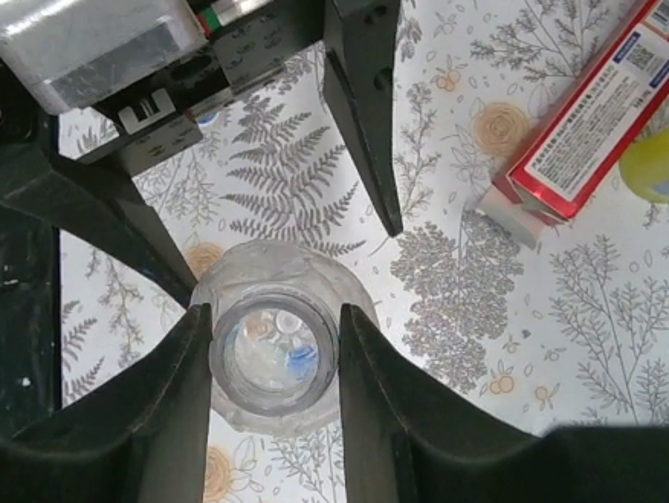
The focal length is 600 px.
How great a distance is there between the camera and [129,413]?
0.080 metres

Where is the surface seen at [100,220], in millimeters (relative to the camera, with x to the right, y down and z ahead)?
(-85, -11, 210)

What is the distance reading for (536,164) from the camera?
1.300 ft

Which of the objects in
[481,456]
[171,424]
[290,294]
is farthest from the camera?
[290,294]

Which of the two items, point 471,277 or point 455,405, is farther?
point 471,277

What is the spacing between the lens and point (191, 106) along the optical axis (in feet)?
0.738

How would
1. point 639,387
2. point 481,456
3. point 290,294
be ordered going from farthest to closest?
point 639,387 → point 290,294 → point 481,456

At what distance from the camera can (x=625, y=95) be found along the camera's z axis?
15.60 inches

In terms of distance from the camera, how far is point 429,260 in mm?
433

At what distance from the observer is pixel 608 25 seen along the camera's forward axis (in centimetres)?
44.1

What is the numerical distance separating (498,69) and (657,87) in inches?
4.02

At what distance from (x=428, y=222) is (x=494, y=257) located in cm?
5.2

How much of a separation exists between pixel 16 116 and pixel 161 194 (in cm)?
13.8

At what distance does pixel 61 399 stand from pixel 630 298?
0.415 metres

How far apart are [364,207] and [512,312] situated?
12.7 centimetres

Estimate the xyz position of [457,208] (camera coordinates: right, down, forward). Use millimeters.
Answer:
(87, -31, 435)

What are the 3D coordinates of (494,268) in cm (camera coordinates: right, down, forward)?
(11.1, 1.2, 43.1)

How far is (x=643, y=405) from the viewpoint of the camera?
0.421 metres

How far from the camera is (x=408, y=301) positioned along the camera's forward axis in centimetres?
43.2

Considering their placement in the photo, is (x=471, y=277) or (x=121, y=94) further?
(x=471, y=277)

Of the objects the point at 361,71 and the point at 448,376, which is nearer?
the point at 361,71

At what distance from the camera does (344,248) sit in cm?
43.6

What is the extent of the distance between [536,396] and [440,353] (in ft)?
0.231
